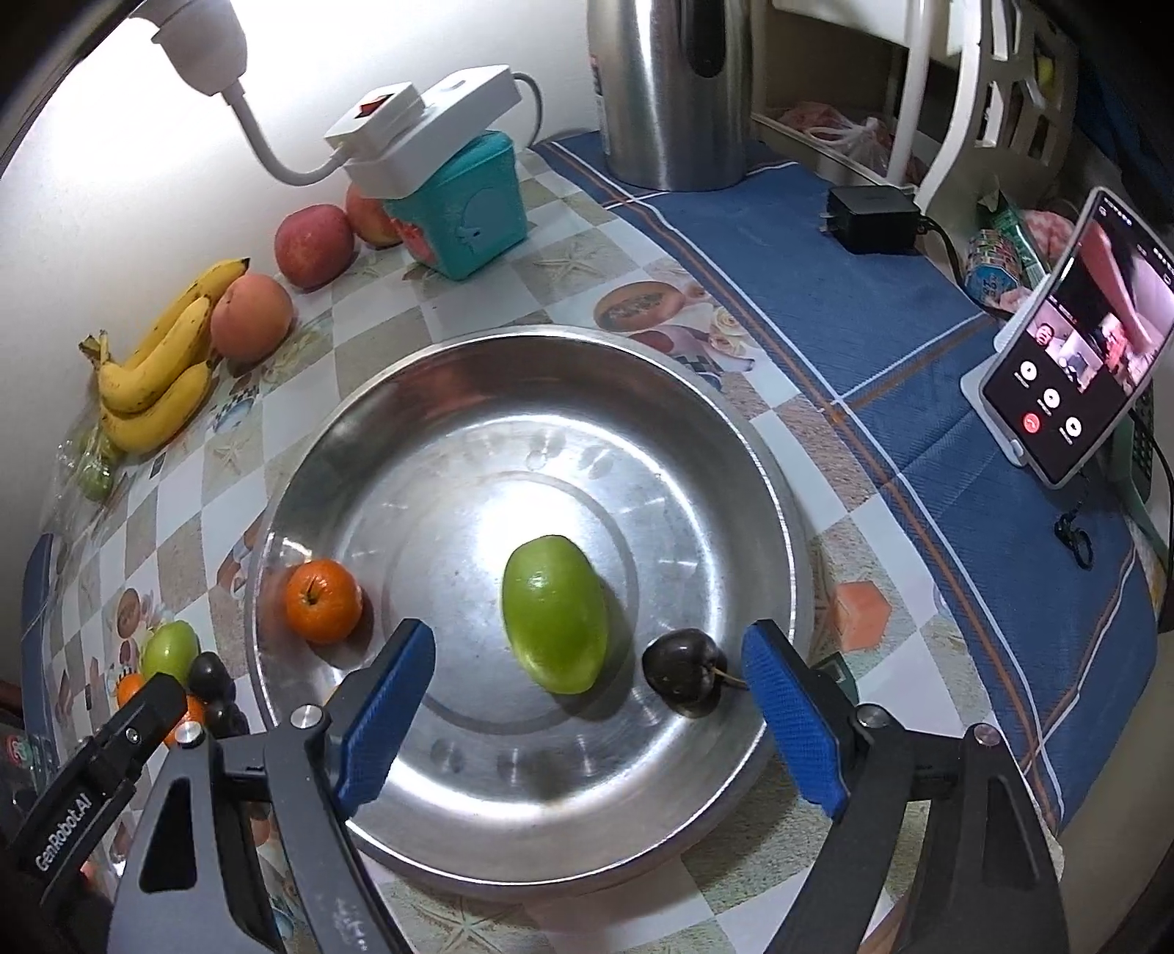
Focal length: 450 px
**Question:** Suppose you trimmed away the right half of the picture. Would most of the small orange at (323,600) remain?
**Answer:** yes

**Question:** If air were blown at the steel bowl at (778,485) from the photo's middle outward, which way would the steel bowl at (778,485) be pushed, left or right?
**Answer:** right

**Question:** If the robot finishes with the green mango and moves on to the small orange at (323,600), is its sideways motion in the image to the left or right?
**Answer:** left

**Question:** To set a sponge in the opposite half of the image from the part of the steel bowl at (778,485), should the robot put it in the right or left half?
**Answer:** left

